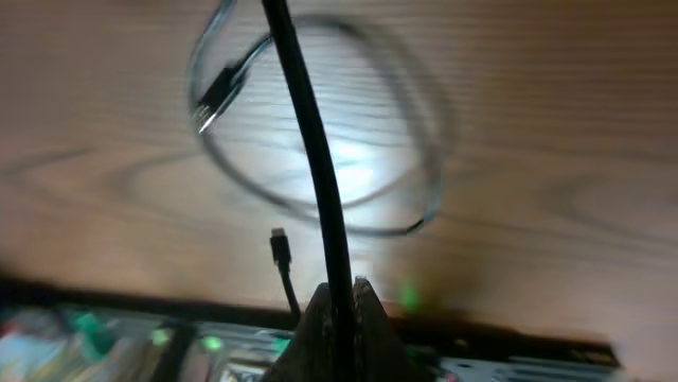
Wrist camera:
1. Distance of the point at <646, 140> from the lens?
about 20.2 centimetres
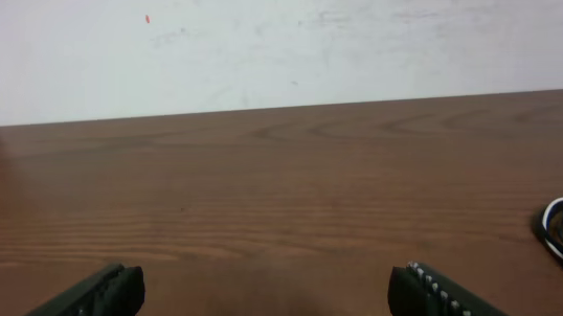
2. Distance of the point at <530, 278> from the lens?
about 28.4 centimetres
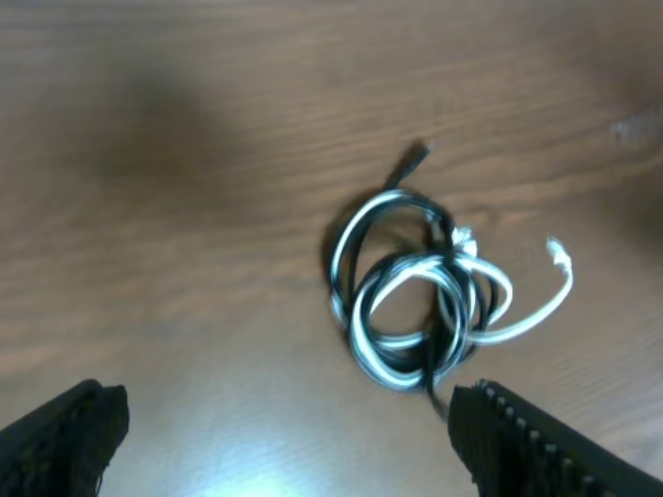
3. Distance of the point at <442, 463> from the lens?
about 28.8 centimetres
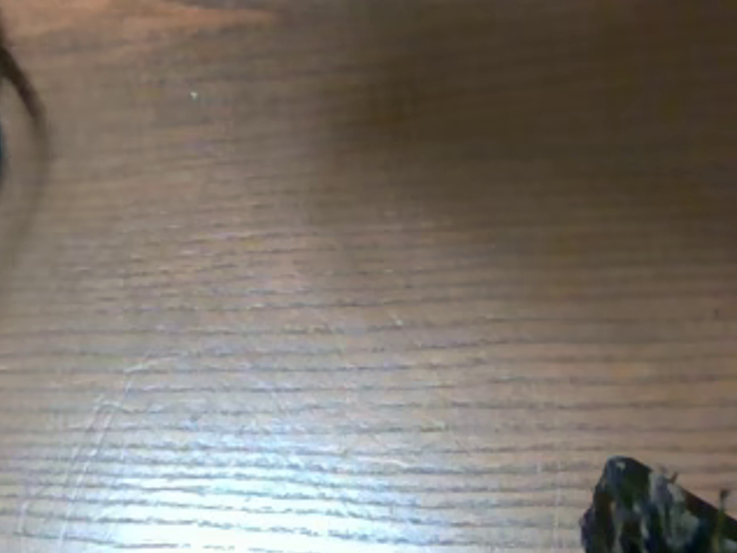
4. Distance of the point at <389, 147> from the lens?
about 19.9 centimetres
